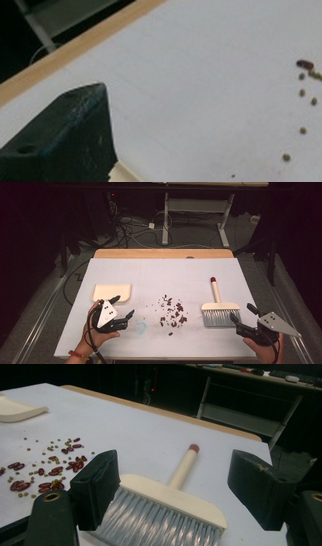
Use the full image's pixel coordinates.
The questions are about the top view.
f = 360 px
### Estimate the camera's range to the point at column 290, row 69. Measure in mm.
291 mm.

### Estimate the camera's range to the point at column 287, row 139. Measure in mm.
236 mm.

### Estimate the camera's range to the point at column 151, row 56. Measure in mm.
389 mm.

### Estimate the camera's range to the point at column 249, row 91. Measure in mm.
289 mm.

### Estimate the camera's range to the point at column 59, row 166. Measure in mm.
82 mm.

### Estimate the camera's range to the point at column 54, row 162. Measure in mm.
80 mm.

